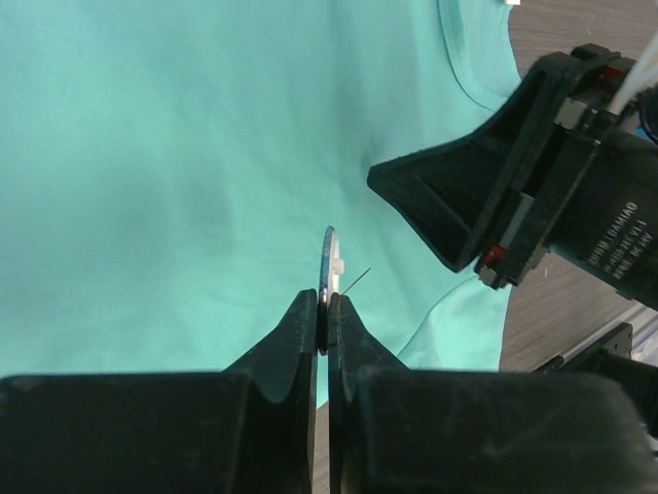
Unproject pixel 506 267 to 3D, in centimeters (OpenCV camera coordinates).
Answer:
(7.7, 0.9, 19.2)

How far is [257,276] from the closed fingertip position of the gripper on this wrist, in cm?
9.4

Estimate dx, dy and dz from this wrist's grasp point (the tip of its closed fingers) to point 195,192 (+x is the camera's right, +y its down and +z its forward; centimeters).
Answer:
(-6.0, -4.5, 6.2)

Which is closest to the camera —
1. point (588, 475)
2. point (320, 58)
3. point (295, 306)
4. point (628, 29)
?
point (588, 475)

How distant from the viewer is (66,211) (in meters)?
0.181

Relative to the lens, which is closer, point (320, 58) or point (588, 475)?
point (588, 475)

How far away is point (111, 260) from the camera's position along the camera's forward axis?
0.193m

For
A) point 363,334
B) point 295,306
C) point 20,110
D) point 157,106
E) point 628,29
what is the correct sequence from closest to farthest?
point 363,334 < point 295,306 < point 20,110 < point 157,106 < point 628,29

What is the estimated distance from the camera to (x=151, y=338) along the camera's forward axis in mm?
207

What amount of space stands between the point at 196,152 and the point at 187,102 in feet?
0.075

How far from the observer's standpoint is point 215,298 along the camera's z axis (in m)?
0.224

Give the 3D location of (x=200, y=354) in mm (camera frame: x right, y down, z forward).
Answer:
(-64, 54, 221)

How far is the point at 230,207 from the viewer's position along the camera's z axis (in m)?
0.223

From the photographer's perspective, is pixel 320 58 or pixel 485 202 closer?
pixel 485 202

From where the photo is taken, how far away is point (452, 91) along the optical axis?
0.308 m

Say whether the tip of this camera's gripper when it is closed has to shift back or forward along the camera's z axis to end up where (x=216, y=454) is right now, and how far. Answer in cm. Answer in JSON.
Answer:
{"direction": "back", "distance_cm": 11.5}

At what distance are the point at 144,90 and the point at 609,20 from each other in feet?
1.537

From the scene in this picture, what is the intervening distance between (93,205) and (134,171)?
22mm

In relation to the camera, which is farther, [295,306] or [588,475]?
[295,306]

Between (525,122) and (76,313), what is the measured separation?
0.649 feet

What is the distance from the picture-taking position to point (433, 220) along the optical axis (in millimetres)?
227

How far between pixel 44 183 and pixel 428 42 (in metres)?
0.237

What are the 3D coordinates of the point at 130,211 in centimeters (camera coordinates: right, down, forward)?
(-8.8, -1.6, 19.5)

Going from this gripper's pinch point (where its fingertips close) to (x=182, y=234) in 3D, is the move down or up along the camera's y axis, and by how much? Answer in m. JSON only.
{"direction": "up", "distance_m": 0.025}

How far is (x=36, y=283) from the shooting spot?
177 millimetres

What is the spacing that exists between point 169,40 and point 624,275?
0.214 metres

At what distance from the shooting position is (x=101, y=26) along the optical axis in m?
0.180
